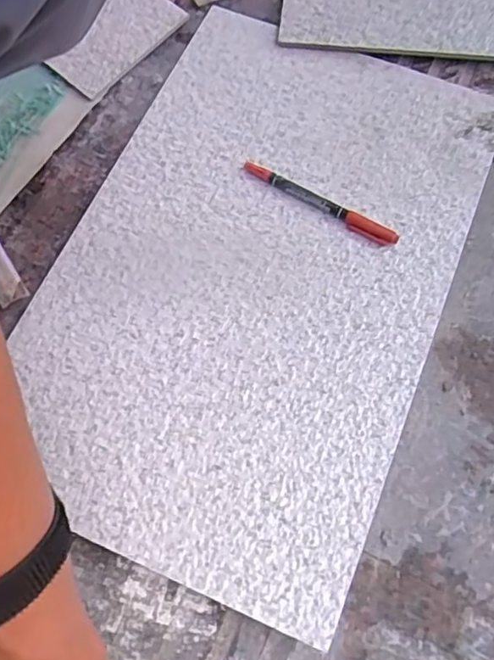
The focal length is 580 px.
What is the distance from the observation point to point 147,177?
51.0 centimetres

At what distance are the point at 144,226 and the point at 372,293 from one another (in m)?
0.200

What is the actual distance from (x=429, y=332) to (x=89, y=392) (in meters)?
0.265

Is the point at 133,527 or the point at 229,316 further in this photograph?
the point at 229,316

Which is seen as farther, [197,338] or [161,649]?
[197,338]

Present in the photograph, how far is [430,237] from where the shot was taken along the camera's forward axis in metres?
0.476

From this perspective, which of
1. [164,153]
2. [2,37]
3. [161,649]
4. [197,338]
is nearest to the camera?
[2,37]

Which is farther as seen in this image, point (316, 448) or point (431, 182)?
point (431, 182)

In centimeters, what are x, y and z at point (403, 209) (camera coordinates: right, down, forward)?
(13.5, -10.4, 49.0)

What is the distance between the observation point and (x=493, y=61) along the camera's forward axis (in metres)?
0.538

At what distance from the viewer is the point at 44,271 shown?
19.25 inches

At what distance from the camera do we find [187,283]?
0.471 meters

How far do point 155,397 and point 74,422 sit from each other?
0.201 feet

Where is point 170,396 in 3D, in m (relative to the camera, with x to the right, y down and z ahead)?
(-0.057, 0.050, 0.440)

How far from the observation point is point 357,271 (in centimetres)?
47.2

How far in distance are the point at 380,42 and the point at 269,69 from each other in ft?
0.371

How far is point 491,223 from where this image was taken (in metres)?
0.727

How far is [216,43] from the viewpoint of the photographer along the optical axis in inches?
22.85

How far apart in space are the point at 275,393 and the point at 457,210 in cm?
22.4

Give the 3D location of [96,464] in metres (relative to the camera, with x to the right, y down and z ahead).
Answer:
(-0.108, 0.096, 0.425)

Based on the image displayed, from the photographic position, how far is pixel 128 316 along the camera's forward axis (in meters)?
0.463

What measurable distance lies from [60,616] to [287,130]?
0.422 m

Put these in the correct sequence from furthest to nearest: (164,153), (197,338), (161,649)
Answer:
1. (164,153)
2. (197,338)
3. (161,649)
